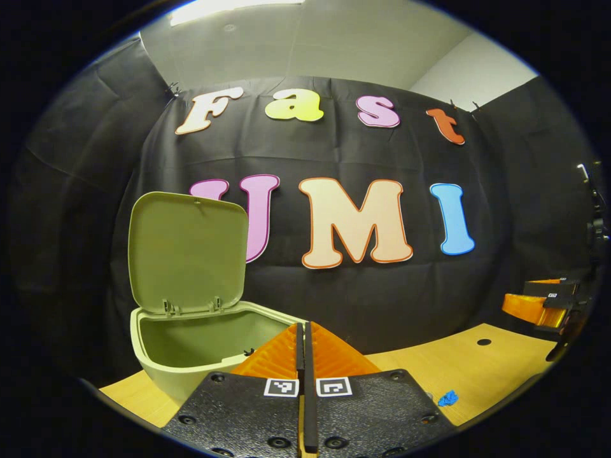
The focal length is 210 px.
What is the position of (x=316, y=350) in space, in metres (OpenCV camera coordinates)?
(0.006, 0.082, 0.101)

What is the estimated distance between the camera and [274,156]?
1.980ft

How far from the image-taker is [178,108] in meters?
0.61

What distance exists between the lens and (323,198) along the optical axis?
1.937ft

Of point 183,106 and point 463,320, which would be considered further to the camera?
point 183,106

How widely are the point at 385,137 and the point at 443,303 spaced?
70.9 cm

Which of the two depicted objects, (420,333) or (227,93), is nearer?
(420,333)

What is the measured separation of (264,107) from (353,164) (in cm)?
43.7

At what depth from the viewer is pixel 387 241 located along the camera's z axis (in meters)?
0.57

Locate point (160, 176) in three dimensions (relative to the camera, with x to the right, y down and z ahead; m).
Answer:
(-0.508, -0.212, 0.553)

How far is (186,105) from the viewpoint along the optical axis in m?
0.62

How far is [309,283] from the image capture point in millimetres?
547

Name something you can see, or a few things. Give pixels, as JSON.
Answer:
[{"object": "tabletop", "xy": [459, 362]}]

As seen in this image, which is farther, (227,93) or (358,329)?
(227,93)

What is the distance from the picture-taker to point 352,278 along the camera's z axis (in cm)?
55.1

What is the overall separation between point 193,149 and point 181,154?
0.171 feet

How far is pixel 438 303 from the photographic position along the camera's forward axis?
1.698 feet
